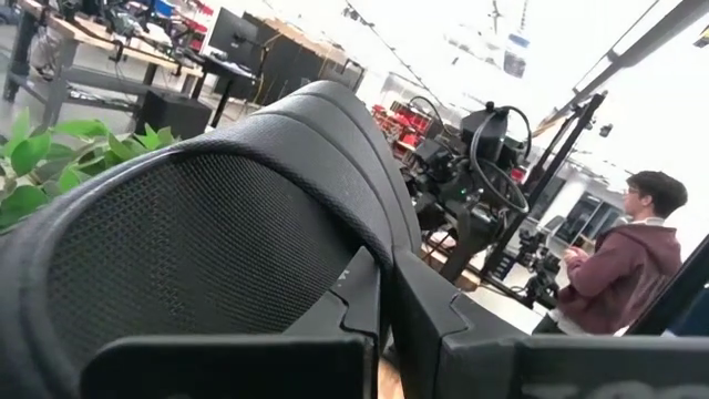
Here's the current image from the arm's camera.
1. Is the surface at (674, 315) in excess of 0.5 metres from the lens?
Yes.
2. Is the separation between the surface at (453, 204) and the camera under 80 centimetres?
Yes.
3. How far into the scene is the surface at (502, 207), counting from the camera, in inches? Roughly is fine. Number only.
21
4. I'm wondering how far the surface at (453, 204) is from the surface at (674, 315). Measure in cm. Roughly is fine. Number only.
49
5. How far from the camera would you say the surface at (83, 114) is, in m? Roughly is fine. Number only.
3.35
